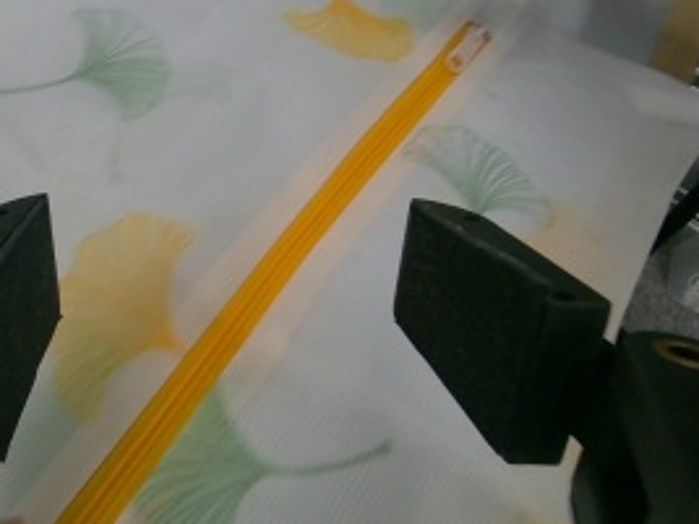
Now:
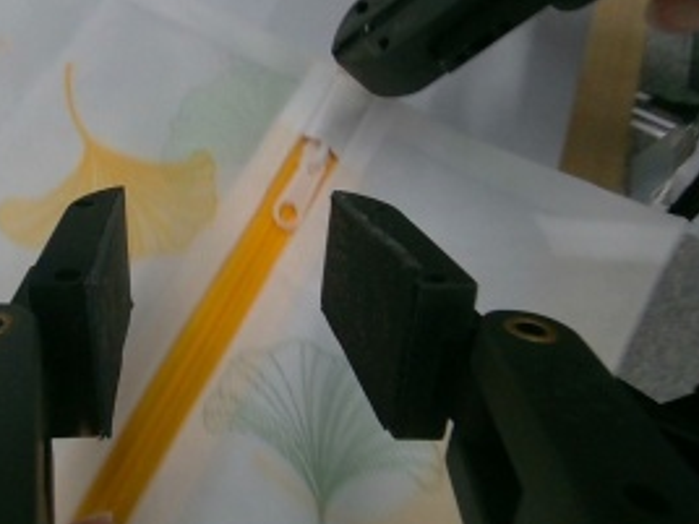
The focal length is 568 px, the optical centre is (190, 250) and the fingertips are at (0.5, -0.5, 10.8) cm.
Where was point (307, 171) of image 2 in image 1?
[471, 40]
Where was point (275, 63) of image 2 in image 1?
out of view
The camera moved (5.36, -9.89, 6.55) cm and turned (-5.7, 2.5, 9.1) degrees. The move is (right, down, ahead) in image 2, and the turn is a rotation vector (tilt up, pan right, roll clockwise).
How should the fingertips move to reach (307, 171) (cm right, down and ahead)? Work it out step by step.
In image 1: (471, 40)
Lens distortion: small
Without the rotation = (471, 40) rotated by (5.7, -2.5, -9.1) degrees = (411, -64)
Disparity in y = -64 - 171 = -235 px
Pixels from centre = -64 - 250 = -314 px
Depth = (focal length * move down - pixels from centre * move ahead) / disparity = (568 * (-9.89) - (-314) * 6.55) / (-235) = (-5617.52 - (-2056.7)) / (-235) = -3560.82 / (-235) = 15.2 cm
Right of the camera = (x - centre x) * depth / focal length = (307 - 190) * 15.2 / 568 = 3.1 cm
Down from the camera = (y - centre y) * depth / focal length = (171 - 250) * 15.2 / 568 = -2.1 cm
Offset = (right, down, depth) - fingertips = (3.1, -2.1, 15.2) - (0.5, -0.5, 10.8) = (2.6, -1.6, 4.4) cm
If I closed now, would that point be between the fingertips? no
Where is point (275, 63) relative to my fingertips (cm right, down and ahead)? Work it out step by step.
In image 1: out of view, so can't triangulate
Estimated depth ≈ 16.5 cm
Right of the camera = (x - centre x) * depth / focal length = (275 - 190) * 16.5 / 568 = 2.5 cm
Down from the camera = (y - centre y) * depth / focal length = (63 - 250) * 16.5 / 568 = -5.4 cm
Offset = (right, down, depth) - fingertips = (2.5, -5.4, 16.5) - (0.5, -0.5, 10.8) = (2.0, -4.9, 5.7) cm
If I closed now, would that point be between the fingertips? no
